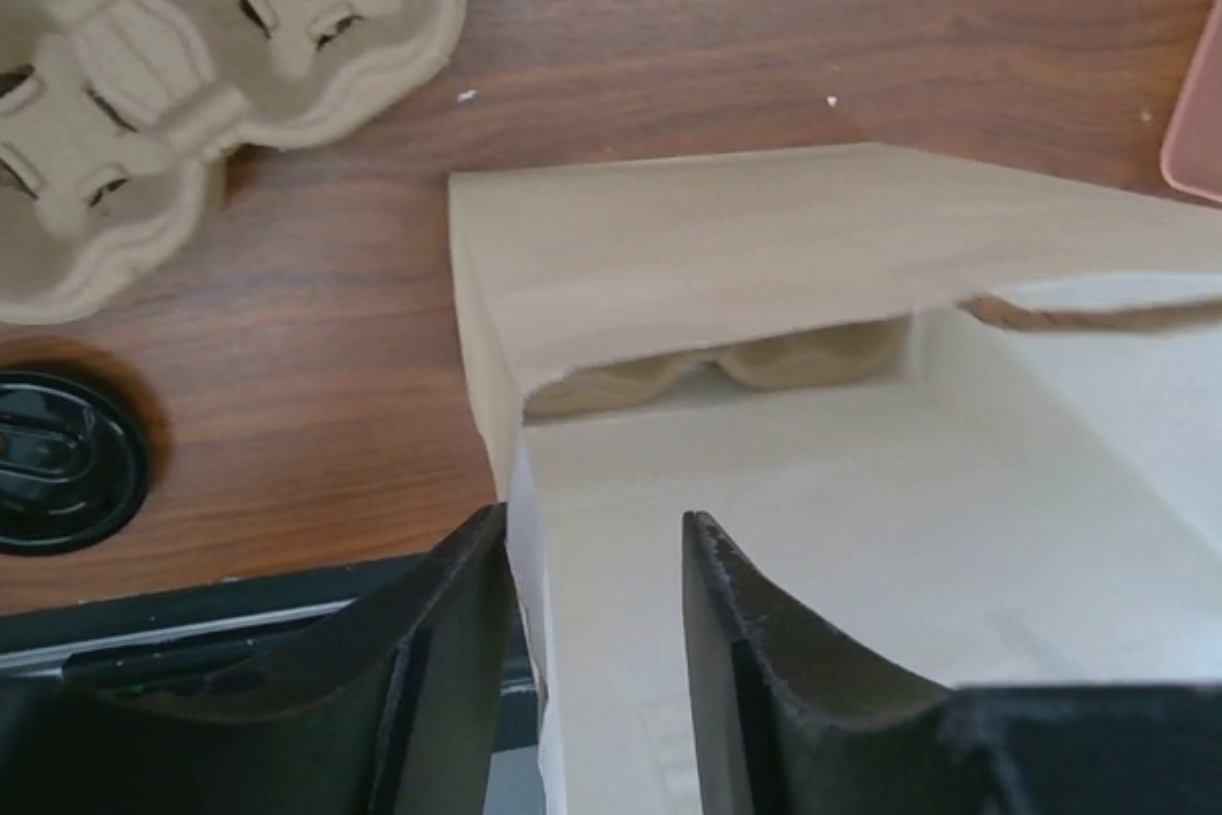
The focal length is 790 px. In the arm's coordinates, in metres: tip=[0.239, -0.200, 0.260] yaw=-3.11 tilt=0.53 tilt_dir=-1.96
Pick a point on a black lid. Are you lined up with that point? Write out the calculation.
Black lid: at (65, 448)
Going straight down, the gripper lands at: (494, 264)
Error right in the picture ~ -0.194 m
Error up in the picture ~ -0.072 m
Picture right, in the arm's axes = (cos(yaw), sin(yaw)) = (cos(-3.11), sin(-3.11)) = (-1.000, -0.032)
Picture up, in the arm's axes = (-sin(yaw), cos(yaw)) = (0.032, -1.000)
Move = error right * picture right + error up * picture up = -0.194 * (-1.000, -0.032) + (-0.072) * (0.032, -1.000) = (0.192, 0.078) m
Target = tip + move = (0.239, -0.200) + (0.192, 0.078) = (0.431, -0.122) m
Length of the move = sqrt(0.192**2 + 0.078**2) = 0.207 m
Lined up (within 0.02 m)? 0.207 >= 0.02, so no
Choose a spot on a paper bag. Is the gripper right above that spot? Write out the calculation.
Paper bag: at (1001, 505)
Going straight down, the gripper lands at: (494, 264)
Error right in the picture ~ 0.182 m
Error up in the picture ~ -0.073 m
Picture right, in the arm's axes = (cos(yaw), sin(yaw)) = (cos(-3.11), sin(-3.11)) = (-1.000, -0.032)
Picture up, in the arm's axes = (-sin(yaw), cos(yaw)) = (0.032, -1.000)
Move = error right * picture right + error up * picture up = 0.182 * (-1.000, -0.032) + (-0.073) * (0.032, -1.000) = (-0.184, 0.067) m
Target = tip + move = (0.239, -0.200) + (-0.184, 0.067) = (0.055, -0.133) m
Length of the move = sqrt((-0.184)**2 + 0.067**2) = 0.196 m
Lined up (within 0.02 m)? 0.196 >= 0.02, so no
